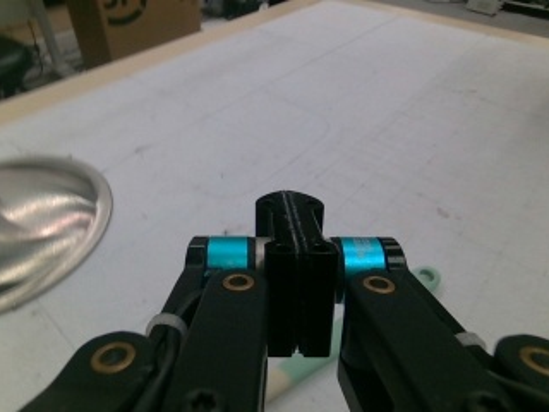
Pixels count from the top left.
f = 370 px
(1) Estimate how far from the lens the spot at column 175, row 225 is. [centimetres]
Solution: The depth is 24.1 cm.
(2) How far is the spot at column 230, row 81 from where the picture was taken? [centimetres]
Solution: That's 39.9 cm.
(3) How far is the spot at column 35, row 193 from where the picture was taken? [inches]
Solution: It's 9.6 in away.
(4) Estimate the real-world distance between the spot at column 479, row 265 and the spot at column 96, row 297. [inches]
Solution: ~8.7 in
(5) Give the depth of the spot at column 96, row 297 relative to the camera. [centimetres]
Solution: 19.8 cm from the camera.
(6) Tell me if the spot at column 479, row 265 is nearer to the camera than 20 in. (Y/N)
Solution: Y
